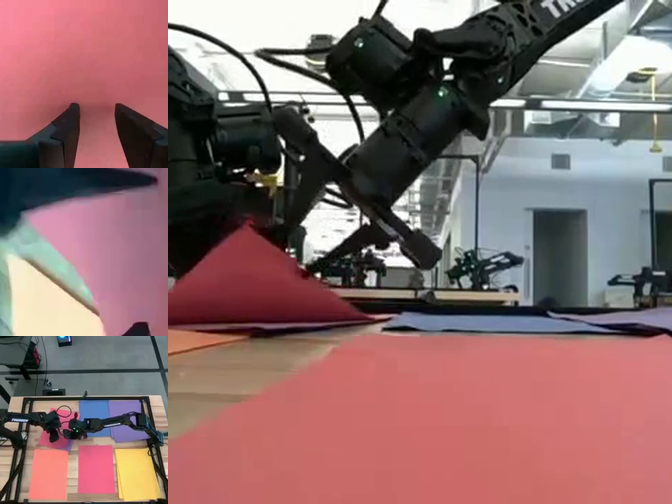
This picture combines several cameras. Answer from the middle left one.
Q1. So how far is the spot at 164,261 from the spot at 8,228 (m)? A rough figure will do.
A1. approximately 0.09 metres

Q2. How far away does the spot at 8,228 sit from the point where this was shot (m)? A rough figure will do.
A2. approximately 0.15 metres

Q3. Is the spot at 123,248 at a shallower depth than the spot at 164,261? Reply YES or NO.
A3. NO

